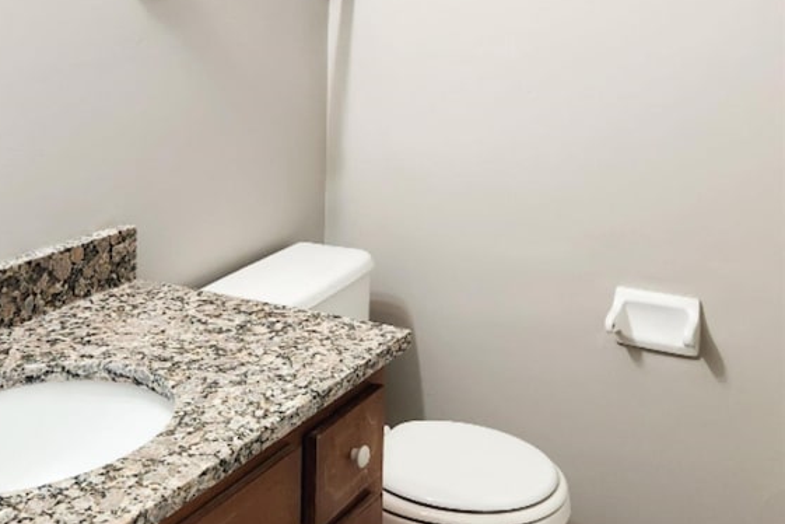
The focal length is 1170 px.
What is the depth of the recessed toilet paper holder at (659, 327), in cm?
244.1
